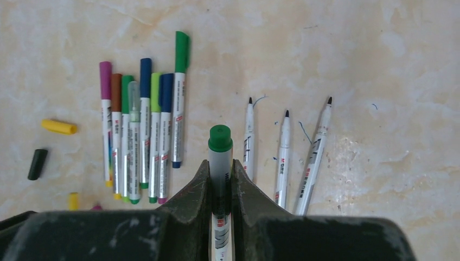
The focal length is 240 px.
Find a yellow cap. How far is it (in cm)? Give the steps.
Location: (58, 127)
Edge pixels: (41, 123), (76, 131)
Size in pixels = √((76 - 41)² + (131 - 123)²) = 36 px
True size ≈ 4.4 cm
Distance = focal length × true size / size in pixels = 240 × 4.4 / 36 = 29.3 cm
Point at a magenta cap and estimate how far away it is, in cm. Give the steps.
Location: (104, 64)
Edge pixels: (105, 61), (105, 99)
Size in pixels = 99 - 61 = 38 px
True size ≈ 4.1 cm
Distance = focal length × true size / size in pixels = 240 × 4.1 / 38 = 25.9 cm
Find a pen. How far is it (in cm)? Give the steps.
Location: (183, 39)
Edge pixels: (176, 168), (183, 33)
Size in pixels = √((183 - 176)² + (168 - 33)²) = 135 px
True size ≈ 14.0 cm
Distance = focal length × true size / size in pixels = 240 × 14.0 / 135 = 24.9 cm
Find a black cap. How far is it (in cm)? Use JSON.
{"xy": [40, 153], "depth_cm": 28.4}
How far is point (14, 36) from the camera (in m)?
0.294
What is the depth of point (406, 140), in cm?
21.1
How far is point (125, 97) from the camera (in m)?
0.255
